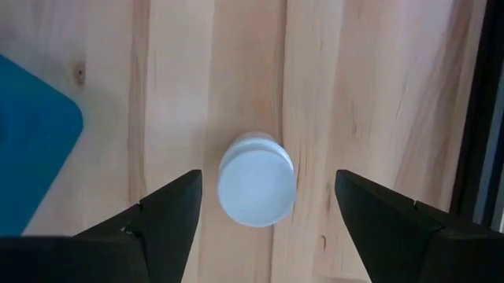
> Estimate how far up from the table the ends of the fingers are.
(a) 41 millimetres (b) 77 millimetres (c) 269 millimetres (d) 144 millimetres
(b) 77 millimetres
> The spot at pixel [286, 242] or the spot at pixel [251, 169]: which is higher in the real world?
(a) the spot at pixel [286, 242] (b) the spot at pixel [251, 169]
(b) the spot at pixel [251, 169]
